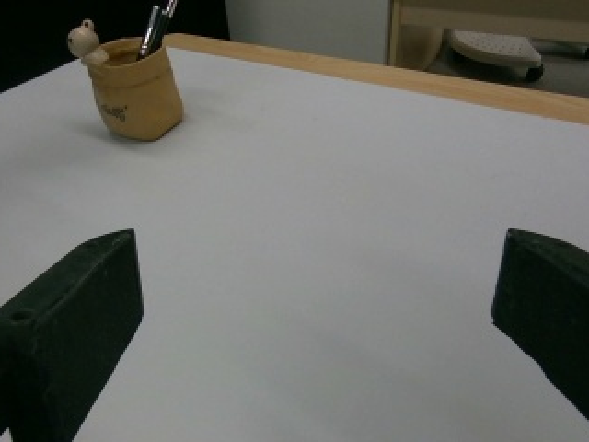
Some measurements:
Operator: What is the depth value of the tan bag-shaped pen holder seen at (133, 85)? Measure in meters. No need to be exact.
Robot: Depth: 0.36 m.
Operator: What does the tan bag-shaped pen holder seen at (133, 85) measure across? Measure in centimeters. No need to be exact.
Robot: Looks like 8 cm.
